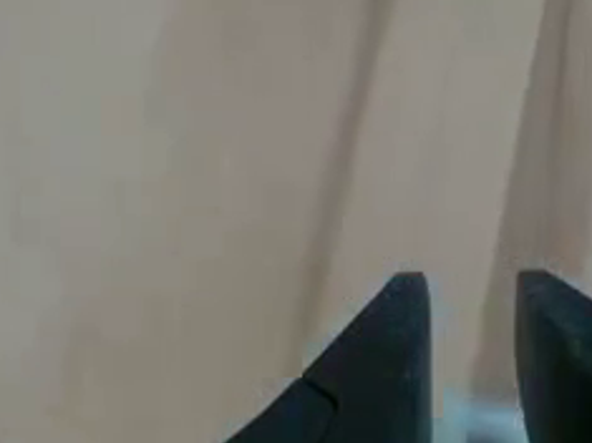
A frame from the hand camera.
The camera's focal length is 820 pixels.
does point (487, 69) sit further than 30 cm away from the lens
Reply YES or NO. NO
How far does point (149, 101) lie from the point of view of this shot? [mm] Its depth is about 205 mm.
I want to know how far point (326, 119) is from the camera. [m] The camera is 0.207 m from point (326, 119).
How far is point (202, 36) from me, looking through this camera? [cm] Roughly 20.6 cm from the viewpoint.
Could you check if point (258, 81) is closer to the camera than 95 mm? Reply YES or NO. NO
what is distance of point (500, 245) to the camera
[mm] About 209 mm from the camera.
